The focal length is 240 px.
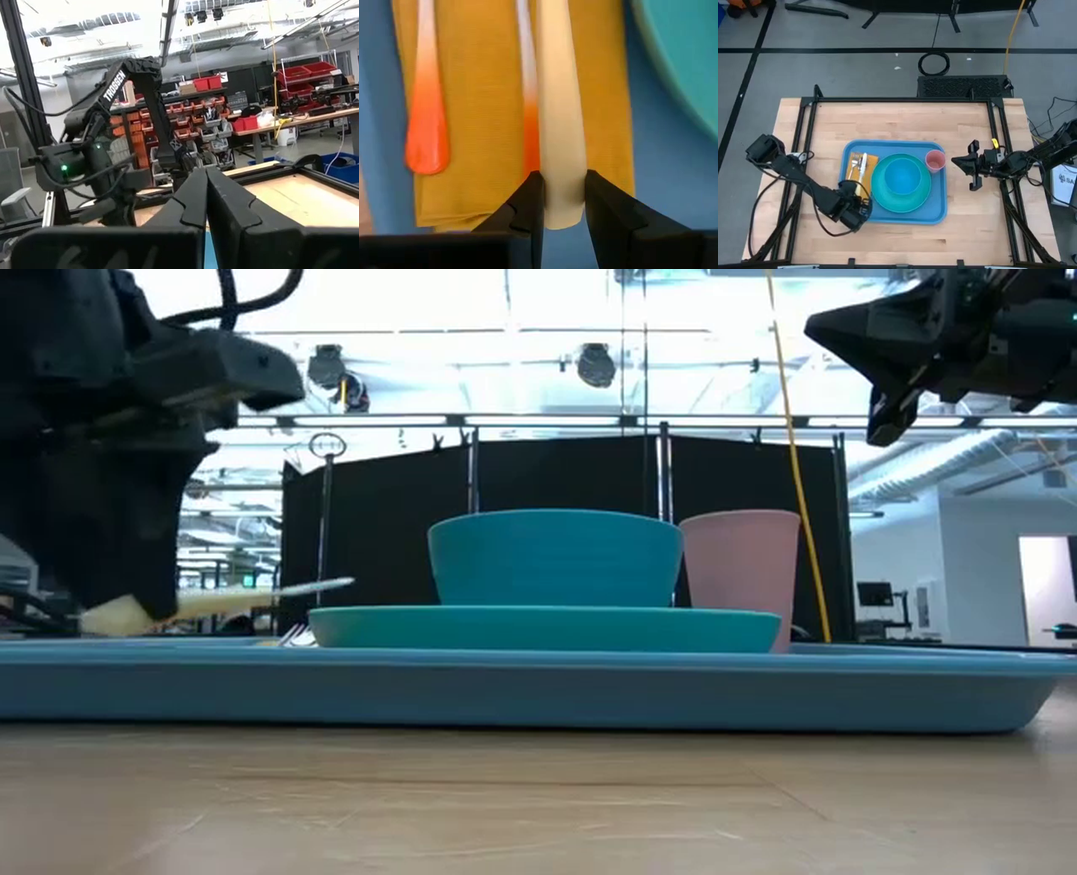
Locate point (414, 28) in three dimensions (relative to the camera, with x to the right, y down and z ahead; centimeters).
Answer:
(-6.5, -5.5, 12.6)

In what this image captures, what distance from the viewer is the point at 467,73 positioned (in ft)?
0.43

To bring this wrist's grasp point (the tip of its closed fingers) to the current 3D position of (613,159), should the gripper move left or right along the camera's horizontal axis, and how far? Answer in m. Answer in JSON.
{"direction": "right", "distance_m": 0.034}

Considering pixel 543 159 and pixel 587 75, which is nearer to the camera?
pixel 543 159

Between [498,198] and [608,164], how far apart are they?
0.07 m

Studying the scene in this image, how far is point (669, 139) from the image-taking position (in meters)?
0.15

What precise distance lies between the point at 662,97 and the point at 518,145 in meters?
0.10

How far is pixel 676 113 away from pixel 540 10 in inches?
4.19

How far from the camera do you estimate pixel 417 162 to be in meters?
0.12

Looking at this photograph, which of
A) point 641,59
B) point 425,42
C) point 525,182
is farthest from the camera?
point 641,59

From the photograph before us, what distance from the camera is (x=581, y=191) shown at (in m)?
0.10

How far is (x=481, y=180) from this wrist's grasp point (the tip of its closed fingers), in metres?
0.05

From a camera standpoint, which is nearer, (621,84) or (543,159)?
(543,159)

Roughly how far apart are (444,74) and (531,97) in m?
0.05

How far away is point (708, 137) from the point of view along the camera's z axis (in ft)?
0.51

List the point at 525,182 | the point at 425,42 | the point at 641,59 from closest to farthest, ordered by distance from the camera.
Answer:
the point at 525,182, the point at 425,42, the point at 641,59

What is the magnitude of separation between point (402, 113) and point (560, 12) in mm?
95

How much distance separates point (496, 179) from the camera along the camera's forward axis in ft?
0.43

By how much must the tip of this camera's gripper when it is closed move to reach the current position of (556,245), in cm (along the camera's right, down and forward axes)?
(0.0, 4.4, 3.0)

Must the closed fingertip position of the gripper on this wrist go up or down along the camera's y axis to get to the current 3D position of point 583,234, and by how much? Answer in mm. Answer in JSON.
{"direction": "down", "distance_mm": 39}

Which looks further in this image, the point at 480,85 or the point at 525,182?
the point at 480,85

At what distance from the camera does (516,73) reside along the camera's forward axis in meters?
0.13

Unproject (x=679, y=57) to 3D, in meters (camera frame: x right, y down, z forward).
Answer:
(0.084, -0.046, 0.144)

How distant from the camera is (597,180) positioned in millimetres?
94

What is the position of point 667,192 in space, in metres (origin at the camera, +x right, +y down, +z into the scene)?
(0.082, 0.037, 0.152)

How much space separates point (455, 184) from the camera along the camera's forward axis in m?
0.13

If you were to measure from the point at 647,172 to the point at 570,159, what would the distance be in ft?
0.24
